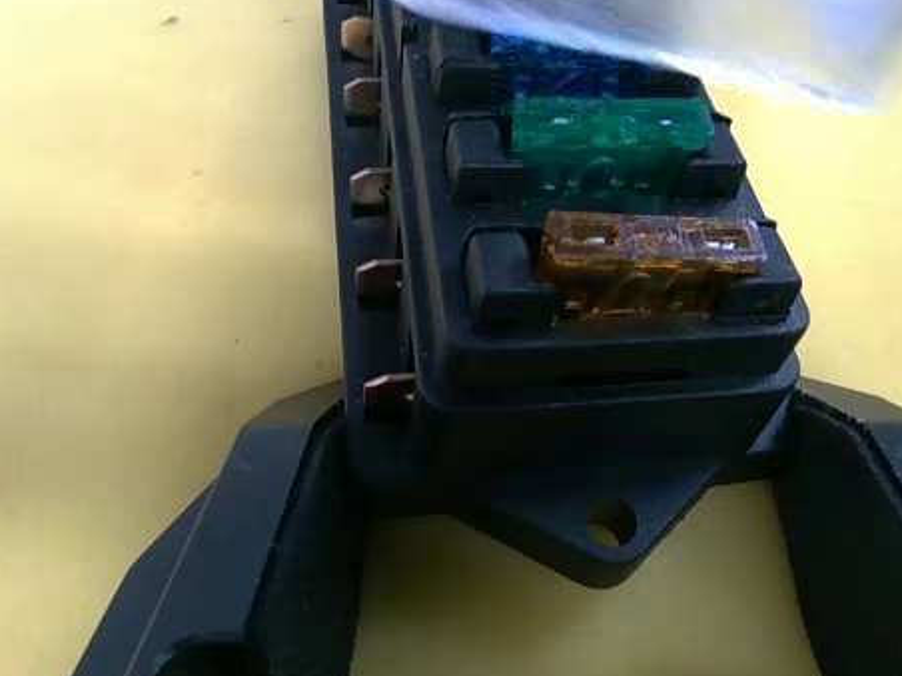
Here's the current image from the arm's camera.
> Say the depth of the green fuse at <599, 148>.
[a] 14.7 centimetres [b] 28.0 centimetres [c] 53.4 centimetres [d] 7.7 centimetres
[d]
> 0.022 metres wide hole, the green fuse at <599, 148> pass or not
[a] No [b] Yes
[b]
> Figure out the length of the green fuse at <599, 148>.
2.0 centimetres
